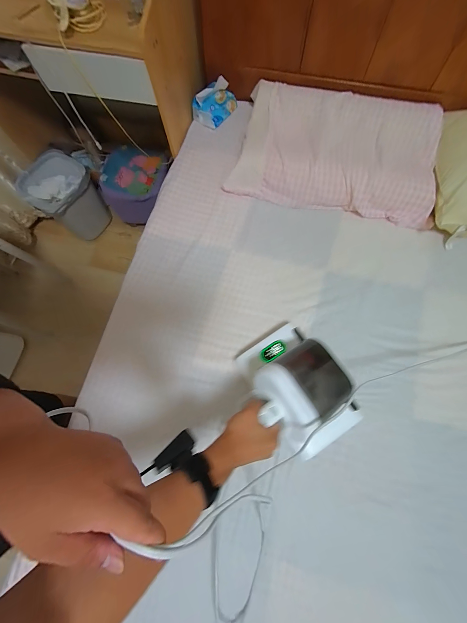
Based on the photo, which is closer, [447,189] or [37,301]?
[447,189]

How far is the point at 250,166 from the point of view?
74.2 cm

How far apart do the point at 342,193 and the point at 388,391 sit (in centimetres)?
56.9

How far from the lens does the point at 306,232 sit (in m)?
0.74

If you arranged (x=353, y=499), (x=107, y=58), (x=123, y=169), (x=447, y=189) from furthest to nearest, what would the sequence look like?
(x=123, y=169)
(x=447, y=189)
(x=107, y=58)
(x=353, y=499)

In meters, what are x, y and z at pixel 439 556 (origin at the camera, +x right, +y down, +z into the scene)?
(0.429, 0.512, 0.517)

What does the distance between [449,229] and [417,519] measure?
2.404 feet

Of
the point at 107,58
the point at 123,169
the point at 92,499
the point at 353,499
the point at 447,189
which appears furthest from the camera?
the point at 123,169

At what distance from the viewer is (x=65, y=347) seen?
4.363ft

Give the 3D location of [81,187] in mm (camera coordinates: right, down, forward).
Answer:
(-649, -526, 1056)

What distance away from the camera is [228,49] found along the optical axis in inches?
29.13

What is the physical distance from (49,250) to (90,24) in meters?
1.02

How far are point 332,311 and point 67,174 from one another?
51.12 inches

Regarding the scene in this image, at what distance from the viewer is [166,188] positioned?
0.81 meters

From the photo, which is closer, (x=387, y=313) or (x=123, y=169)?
(x=387, y=313)

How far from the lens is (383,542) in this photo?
52.5 cm

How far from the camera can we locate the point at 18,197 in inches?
45.18

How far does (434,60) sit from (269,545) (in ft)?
4.29

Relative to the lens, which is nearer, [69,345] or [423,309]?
[423,309]

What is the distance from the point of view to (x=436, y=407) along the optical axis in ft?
1.99

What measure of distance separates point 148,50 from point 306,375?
840 millimetres

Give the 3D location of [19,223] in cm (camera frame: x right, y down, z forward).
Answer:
(-104.0, -43.0, 120.6)

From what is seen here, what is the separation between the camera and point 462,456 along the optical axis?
1.884 feet
